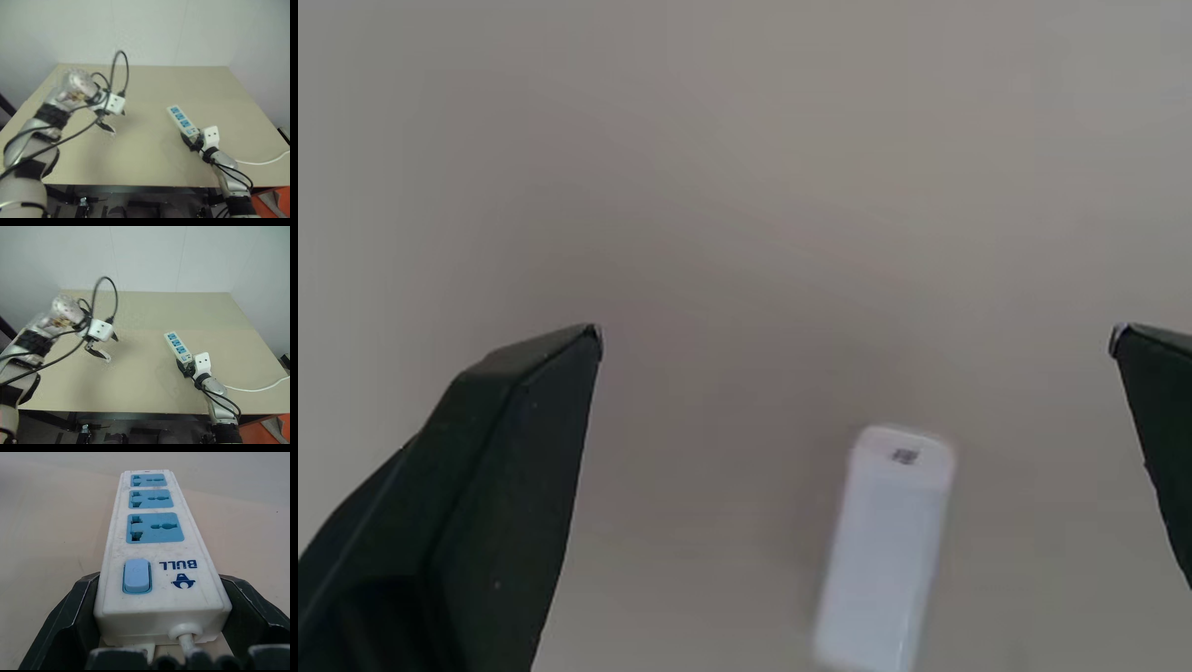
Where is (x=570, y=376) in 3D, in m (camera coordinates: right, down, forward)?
(-0.020, 0.005, 0.093)

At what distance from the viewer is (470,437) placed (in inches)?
2.73

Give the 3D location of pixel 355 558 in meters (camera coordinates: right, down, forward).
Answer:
(-0.030, 0.017, 0.062)

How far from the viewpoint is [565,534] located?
92 mm

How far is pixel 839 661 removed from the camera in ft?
0.527

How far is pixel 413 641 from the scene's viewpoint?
63mm

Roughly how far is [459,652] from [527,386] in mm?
24

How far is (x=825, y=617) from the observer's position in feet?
0.531

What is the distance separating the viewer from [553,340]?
9.3cm

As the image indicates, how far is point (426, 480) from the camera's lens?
66 millimetres

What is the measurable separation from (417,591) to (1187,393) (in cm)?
7.8

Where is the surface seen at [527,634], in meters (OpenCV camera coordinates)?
(-0.021, 0.029, 0.078)

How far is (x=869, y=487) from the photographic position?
0.157 meters

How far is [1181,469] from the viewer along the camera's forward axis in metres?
0.085
